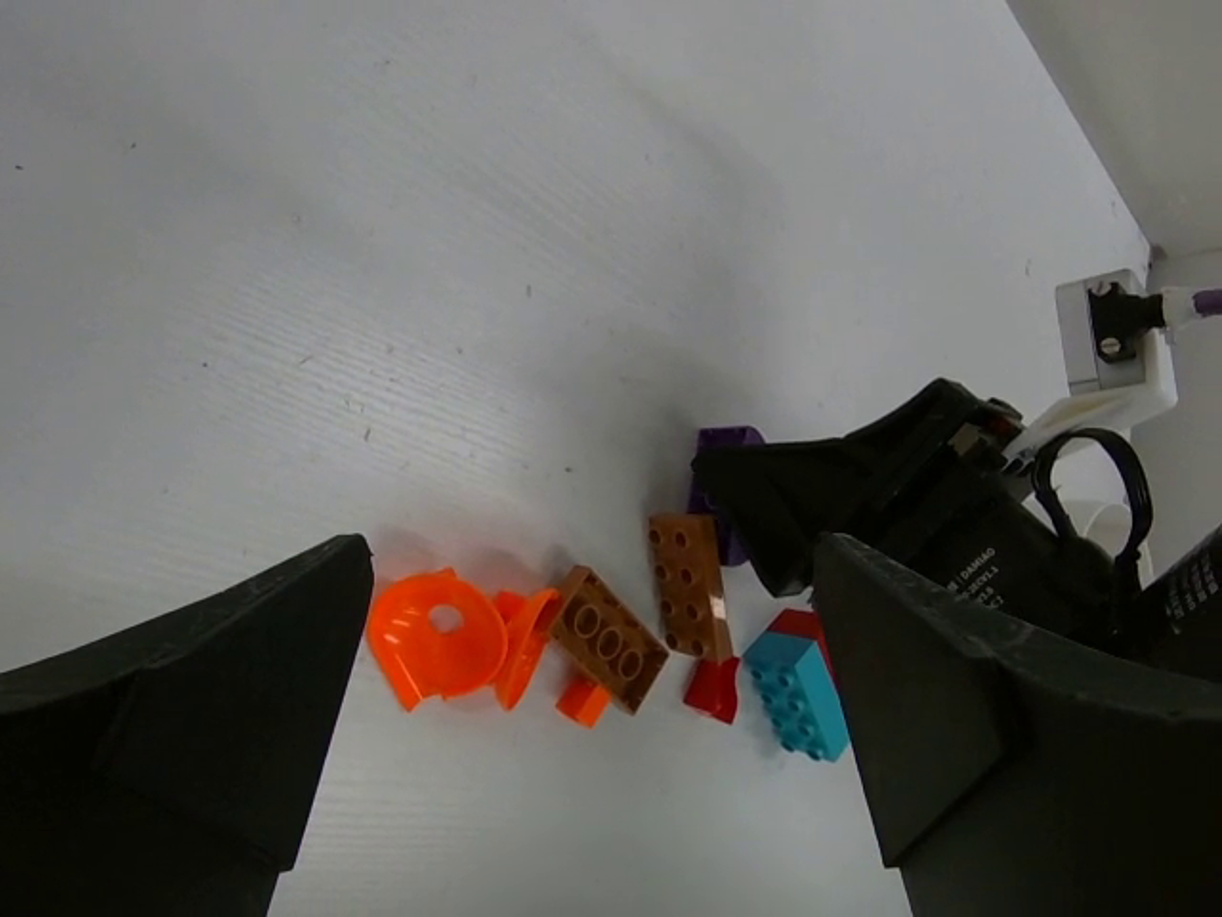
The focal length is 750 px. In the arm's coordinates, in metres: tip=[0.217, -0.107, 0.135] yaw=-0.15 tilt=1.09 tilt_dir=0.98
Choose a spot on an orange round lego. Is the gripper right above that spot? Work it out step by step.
Orange round lego: at (426, 658)
Going straight down, the gripper lands at: (356, 532)
Gap right in the image ≈ 0.023 m
Gap up in the image ≈ -0.044 m
Image right, in the arm's axes = (cos(yaw), sin(yaw)) = (cos(-0.15), sin(-0.15)) = (0.989, -0.149)
Image up, in the arm's axes = (-sin(yaw), cos(yaw)) = (0.149, 0.989)
Move = gap right × image right + gap up × image up = 0.023 × (0.989, -0.149) + (-0.044) × (0.149, 0.989) = (0.016, -0.047) m
New position = tip + move = (0.217, -0.107) + (0.016, -0.047) = (0.233, -0.154) m
Length of the move = √(0.016² + (-0.047)²) = 0.050 m
Lined up (within 0.02 m)? 0.050 ≥ 0.02, so no
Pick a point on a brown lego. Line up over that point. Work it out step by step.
Brown lego: at (684, 562)
Going straight down, the gripper lands at: (356, 532)
Gap right in the image ≈ 0.135 m
Gap up in the image ≈ -0.017 m
Image right, in the arm's axes = (cos(yaw), sin(yaw)) = (cos(-0.15), sin(-0.15)) = (0.989, -0.149)
Image up, in the arm's axes = (-sin(yaw), cos(yaw)) = (0.149, 0.989)
Move = gap right × image right + gap up × image up = 0.135 × (0.989, -0.149) + (-0.017) × (0.149, 0.989) = (0.131, -0.037) m
New position = tip + move = (0.217, -0.107) + (0.131, -0.037) = (0.348, -0.144) m
Length of the move = √(0.131² + (-0.037)²) = 0.136 m
Lined up to begin with (within 0.02 m)? 0.136 ≥ 0.02, so no
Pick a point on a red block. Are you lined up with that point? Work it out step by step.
Red block: at (711, 696)
Going straight down, the gripper lands at: (356, 532)
Gap right in the image ≈ 0.162 m
Gap up in the image ≈ -0.081 m
Image right, in the arm's axes = (cos(yaw), sin(yaw)) = (cos(-0.15), sin(-0.15)) = (0.989, -0.149)
Image up, in the arm's axes = (-sin(yaw), cos(yaw)) = (0.149, 0.989)
Move = gap right × image right + gap up × image up = 0.162 × (0.989, -0.149) + (-0.081) × (0.149, 0.989) = (0.148, -0.104) m
New position = tip + move = (0.217, -0.107) + (0.148, -0.104) = (0.365, -0.211) m
Length of the move = √(0.148² + (-0.104)²) = 0.181 m
Lined up (within 0.02 m)? 0.181 ≥ 0.02, so no
